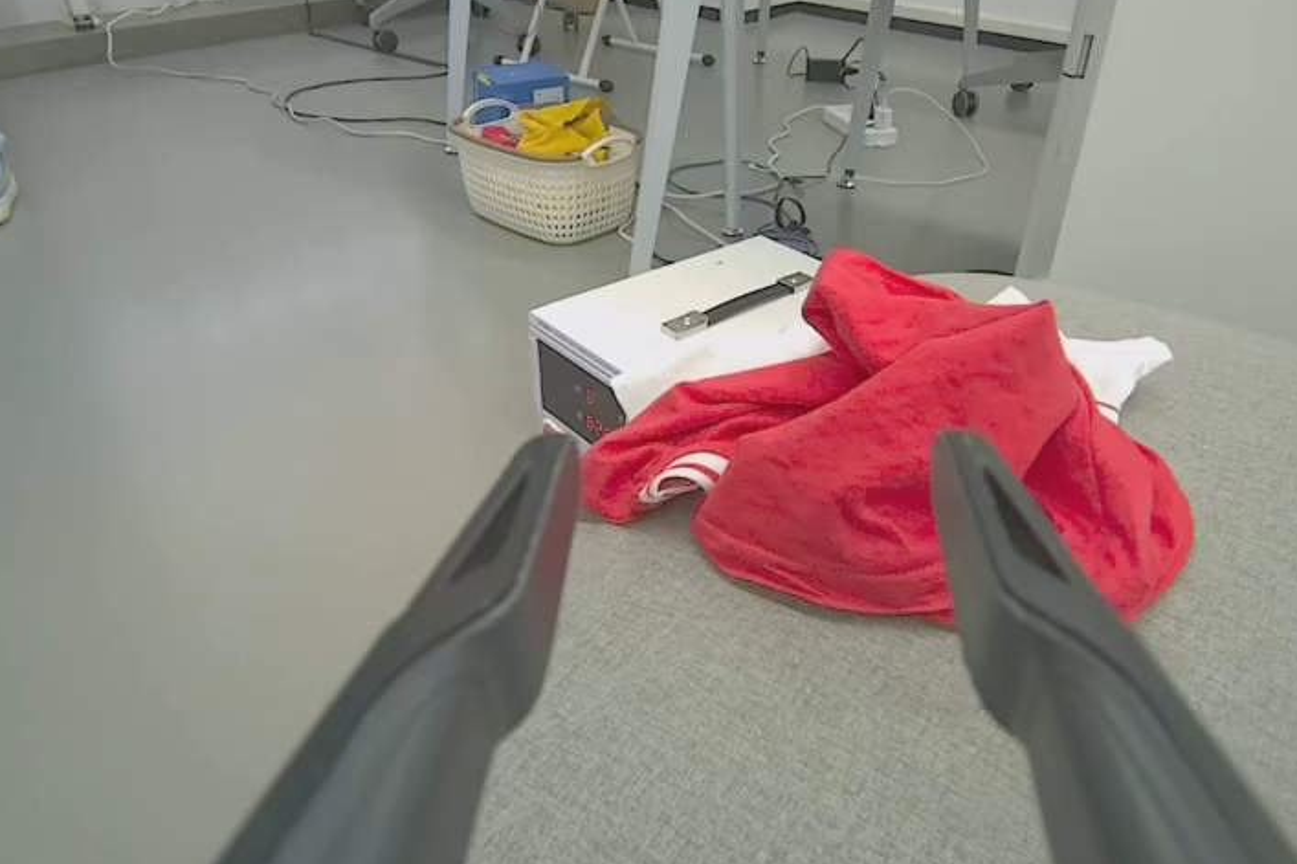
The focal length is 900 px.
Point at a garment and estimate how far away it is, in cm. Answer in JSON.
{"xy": [797, 437], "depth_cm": 28.8}
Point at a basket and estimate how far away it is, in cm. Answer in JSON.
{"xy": [560, 199], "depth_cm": 139.0}
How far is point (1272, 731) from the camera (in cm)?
25.9
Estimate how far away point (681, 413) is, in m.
0.354
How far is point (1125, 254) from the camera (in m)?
0.762
